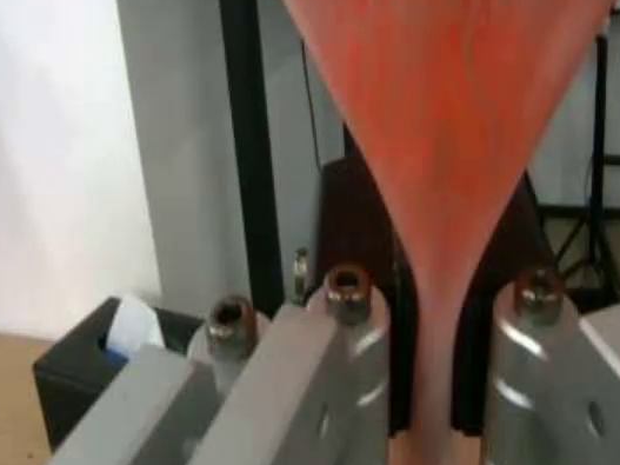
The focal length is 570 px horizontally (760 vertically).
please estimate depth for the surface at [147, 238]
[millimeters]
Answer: 789
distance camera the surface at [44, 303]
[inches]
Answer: 35.5
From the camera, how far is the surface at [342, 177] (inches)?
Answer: 4.9
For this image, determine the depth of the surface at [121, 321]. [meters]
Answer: 0.713
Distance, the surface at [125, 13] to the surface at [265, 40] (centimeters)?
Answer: 32.0
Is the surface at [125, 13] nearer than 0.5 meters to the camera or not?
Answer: no
